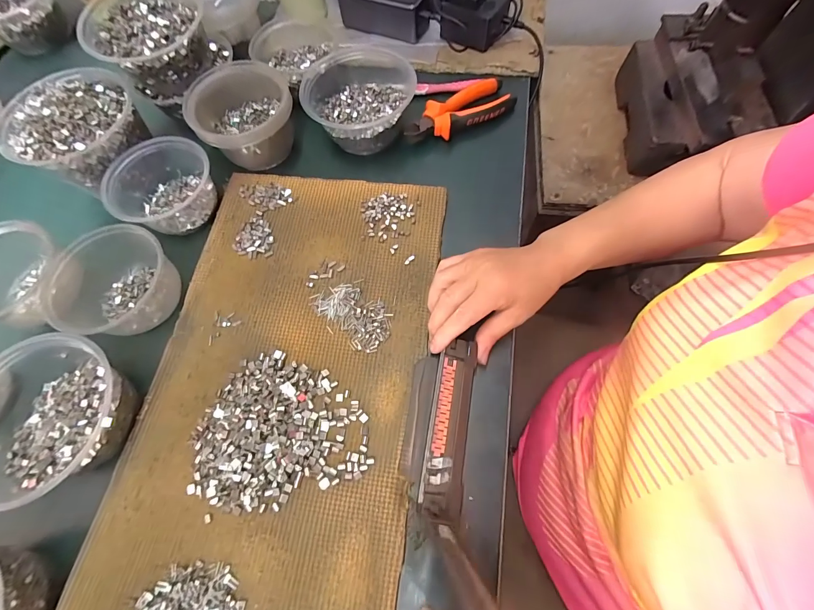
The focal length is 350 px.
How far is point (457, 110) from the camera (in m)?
0.434
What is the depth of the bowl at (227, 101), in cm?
42.1
